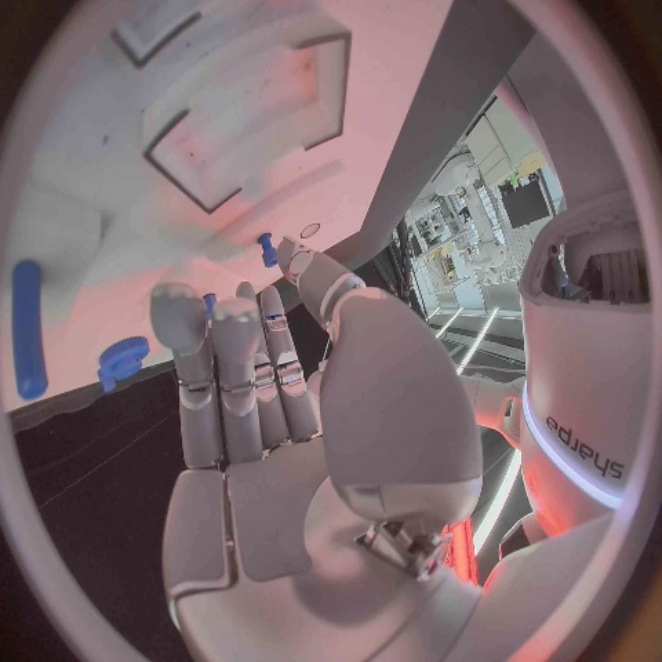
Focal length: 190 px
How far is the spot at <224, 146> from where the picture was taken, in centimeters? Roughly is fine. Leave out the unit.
5
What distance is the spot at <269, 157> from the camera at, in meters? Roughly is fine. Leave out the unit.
0.06
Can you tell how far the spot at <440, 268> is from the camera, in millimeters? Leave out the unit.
2625
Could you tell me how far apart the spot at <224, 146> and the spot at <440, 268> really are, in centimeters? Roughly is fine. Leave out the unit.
330
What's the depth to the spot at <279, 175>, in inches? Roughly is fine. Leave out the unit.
4
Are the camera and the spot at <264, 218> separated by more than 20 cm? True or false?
False.
